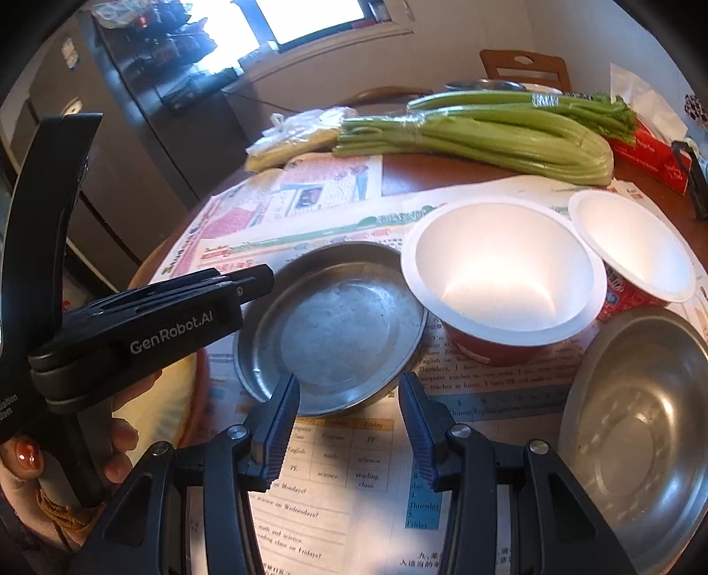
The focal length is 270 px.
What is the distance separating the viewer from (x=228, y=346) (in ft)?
0.70

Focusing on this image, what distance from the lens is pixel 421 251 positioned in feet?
0.46

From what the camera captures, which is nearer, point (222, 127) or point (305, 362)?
point (305, 362)

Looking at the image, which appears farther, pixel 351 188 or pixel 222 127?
pixel 222 127

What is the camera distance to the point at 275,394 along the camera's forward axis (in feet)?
0.33

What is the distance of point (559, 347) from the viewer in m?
0.12

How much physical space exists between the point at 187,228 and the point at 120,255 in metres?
0.91

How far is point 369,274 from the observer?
0.681 ft

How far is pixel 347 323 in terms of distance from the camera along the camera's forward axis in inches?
7.39

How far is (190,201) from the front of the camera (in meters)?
0.76

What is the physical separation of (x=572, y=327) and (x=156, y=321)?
5.83 inches

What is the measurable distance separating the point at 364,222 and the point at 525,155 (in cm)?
19.7

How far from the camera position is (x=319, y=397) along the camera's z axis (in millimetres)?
160

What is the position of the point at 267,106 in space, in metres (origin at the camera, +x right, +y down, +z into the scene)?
(-0.402, -0.982, 0.997)

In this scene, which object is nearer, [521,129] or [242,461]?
[242,461]

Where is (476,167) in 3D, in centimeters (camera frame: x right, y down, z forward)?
(14.6, -16.5, 26.1)

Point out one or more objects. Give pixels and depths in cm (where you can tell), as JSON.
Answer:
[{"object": "shallow steel plate", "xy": [332, 327], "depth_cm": 19.0}, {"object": "steel bowl", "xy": [633, 434]}]

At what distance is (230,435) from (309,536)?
0.306 feet
